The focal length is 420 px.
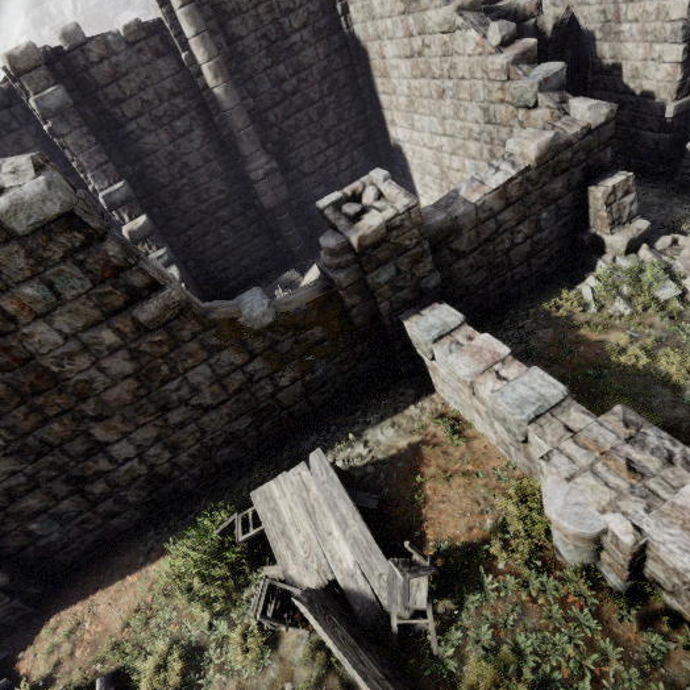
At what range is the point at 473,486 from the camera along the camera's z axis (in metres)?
6.45

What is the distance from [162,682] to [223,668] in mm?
915

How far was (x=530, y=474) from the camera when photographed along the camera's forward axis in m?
6.09

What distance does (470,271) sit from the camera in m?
8.78

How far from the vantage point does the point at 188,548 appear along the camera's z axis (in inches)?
278

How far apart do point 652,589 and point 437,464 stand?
11.0ft

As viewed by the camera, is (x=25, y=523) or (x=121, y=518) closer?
(x=25, y=523)

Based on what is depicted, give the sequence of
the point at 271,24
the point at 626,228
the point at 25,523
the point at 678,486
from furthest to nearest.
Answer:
the point at 271,24
the point at 626,228
the point at 25,523
the point at 678,486

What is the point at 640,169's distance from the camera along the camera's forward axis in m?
12.3

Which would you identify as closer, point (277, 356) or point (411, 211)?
point (411, 211)

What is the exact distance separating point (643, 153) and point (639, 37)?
2.85 m

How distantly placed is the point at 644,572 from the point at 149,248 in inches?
547

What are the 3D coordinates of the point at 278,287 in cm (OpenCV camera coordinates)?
(-218, -186, 1442)

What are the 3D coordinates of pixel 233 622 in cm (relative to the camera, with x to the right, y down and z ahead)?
(-169, 424, 626)

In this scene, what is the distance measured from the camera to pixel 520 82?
8.94m

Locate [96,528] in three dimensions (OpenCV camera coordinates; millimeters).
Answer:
(-4745, 3557, 8161)

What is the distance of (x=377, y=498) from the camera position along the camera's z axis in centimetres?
670

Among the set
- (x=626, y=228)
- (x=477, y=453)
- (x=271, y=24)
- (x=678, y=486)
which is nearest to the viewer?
(x=678, y=486)

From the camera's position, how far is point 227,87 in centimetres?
1330

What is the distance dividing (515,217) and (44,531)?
423 inches

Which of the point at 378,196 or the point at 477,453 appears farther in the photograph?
the point at 378,196

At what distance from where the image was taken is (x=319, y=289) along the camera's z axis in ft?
25.7

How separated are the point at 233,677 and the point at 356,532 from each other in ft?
8.34
